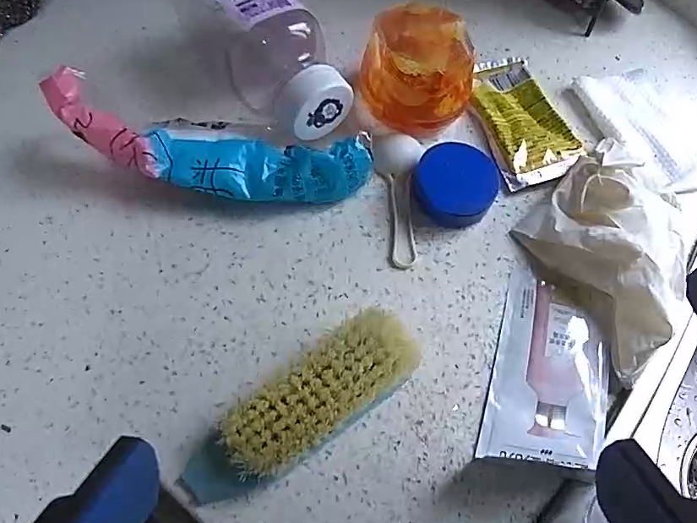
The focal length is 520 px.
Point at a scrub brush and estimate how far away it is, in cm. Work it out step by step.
Location: (357, 363)
Endpoints: (273, 379), (322, 444)
Span in the image = √((322 - 273)² + (444 - 379)²) = 81 px
Actual span ≈ 3.3 cm
Depth = focal length · actual span / span in the image = 520 · 3.3 / 81 = 21.2 cm
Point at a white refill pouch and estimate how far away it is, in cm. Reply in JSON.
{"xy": [550, 378], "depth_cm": 23.7}
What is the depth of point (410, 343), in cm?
22.0
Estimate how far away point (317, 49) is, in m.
0.25
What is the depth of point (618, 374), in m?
0.25
